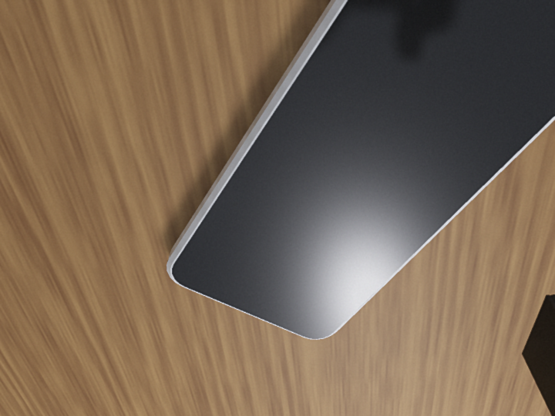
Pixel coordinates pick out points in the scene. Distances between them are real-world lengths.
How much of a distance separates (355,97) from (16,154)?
103 millimetres

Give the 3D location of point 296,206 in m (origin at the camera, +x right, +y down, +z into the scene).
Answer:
(0.006, -0.001, 0.162)

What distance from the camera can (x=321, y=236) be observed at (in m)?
0.169

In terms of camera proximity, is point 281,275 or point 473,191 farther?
point 281,275

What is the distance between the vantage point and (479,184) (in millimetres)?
155

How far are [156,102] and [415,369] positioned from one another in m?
0.150

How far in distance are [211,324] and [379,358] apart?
70 millimetres

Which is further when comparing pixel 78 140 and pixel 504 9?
pixel 78 140

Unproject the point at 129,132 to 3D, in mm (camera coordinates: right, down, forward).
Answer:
(-44, -22, 157)

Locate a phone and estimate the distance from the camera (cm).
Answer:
[368,154], 15.0 cm

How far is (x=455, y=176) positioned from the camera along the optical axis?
154 millimetres

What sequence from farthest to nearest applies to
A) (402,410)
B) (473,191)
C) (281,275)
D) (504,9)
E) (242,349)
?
(402,410) > (242,349) > (281,275) > (473,191) > (504,9)

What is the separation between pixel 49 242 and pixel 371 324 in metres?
0.121

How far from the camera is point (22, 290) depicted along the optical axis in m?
0.199

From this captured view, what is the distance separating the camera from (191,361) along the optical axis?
0.222m

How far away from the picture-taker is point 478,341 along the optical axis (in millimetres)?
209

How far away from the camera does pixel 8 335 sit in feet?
0.703

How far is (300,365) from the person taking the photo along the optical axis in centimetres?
22.1
